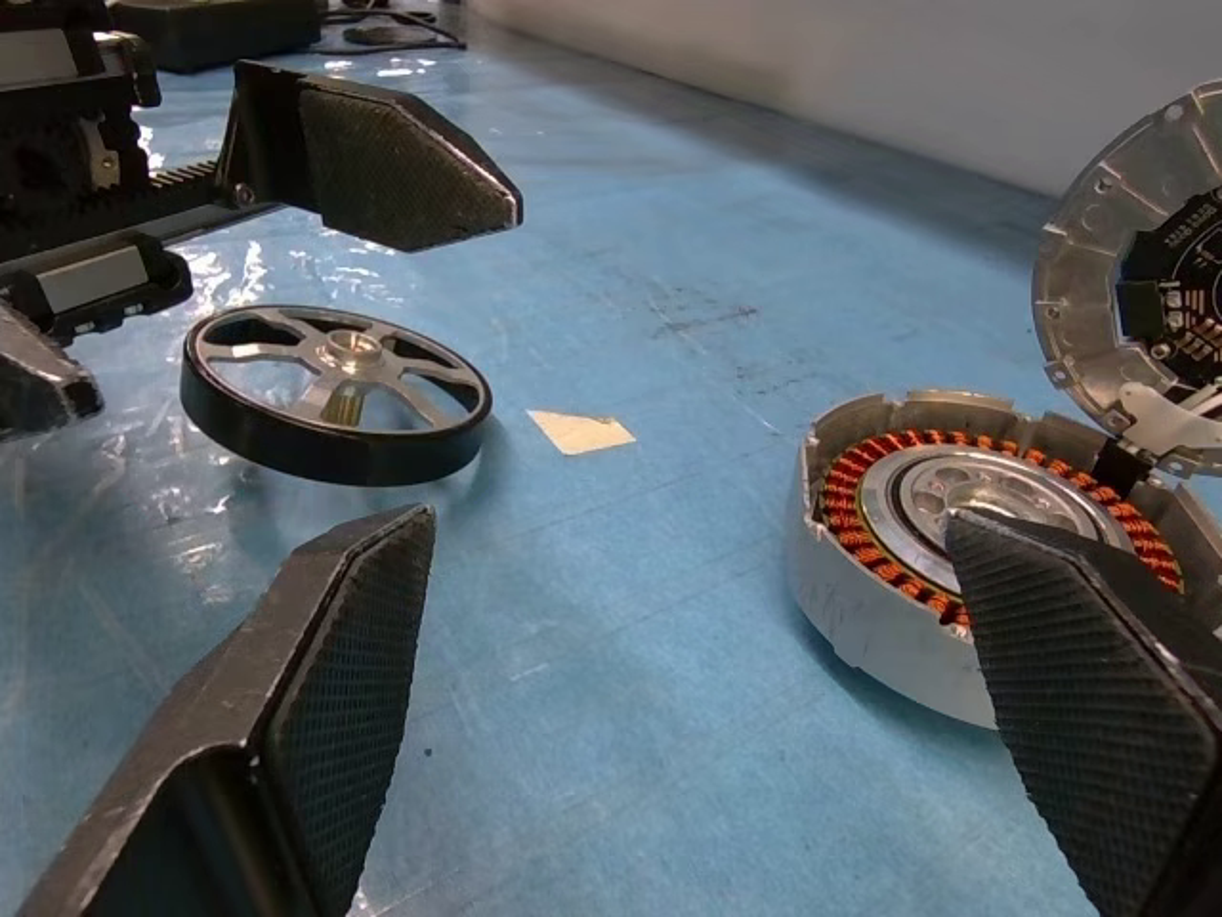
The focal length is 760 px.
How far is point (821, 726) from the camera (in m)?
0.155
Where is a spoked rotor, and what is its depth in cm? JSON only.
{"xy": [335, 390], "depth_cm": 19.4}
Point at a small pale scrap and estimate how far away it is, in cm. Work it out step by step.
Position in the image: (579, 430)
Edges: (543, 432), (634, 440)
Size in the image = sqrt((634 - 543)^2 + (440 - 432)^2) = 91 px
Actual size ≈ 2.9 cm
Distance = focal length * actual size / size in the image = 760 * 2.9 / 91 = 24.2 cm
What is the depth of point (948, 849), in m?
0.135
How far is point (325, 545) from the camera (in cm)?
8.4
